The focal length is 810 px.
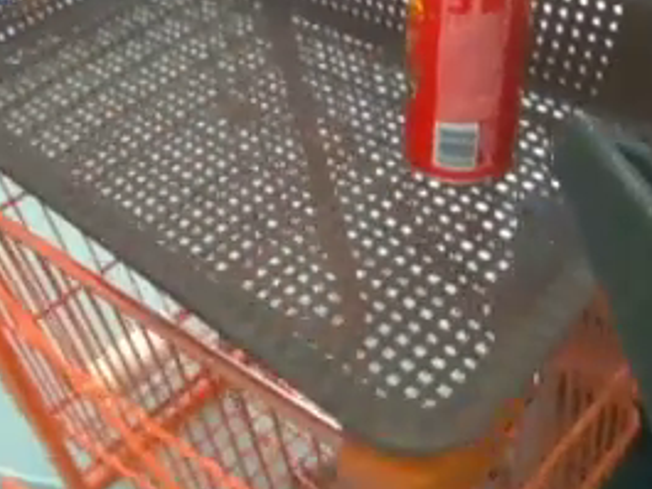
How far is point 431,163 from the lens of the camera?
50.0cm

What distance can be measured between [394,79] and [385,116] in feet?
0.13

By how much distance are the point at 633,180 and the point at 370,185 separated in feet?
1.32

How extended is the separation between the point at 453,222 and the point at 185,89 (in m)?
0.23

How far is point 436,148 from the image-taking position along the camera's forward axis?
49.2 cm

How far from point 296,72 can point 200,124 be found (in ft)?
0.28

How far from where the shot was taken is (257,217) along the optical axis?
0.50 meters

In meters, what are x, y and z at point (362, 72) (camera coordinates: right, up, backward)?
(0.025, 0.125, -0.593)

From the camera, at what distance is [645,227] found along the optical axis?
0.11 metres

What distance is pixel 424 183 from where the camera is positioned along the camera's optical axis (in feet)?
1.70

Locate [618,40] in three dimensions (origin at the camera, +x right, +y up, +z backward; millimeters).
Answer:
(176, 126, -527)

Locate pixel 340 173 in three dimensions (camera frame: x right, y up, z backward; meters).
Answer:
(0.008, 0.046, -0.527)

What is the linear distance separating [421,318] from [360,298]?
0.114 feet

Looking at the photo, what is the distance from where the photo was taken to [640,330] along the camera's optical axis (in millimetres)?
113

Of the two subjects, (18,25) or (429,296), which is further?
(18,25)

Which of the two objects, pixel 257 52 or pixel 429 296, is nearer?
pixel 429 296

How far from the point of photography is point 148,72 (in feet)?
1.99

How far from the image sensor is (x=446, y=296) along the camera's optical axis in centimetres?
45.5

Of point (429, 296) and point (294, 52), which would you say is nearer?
point (429, 296)

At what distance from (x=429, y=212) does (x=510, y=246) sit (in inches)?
1.99

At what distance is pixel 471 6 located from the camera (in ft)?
1.39
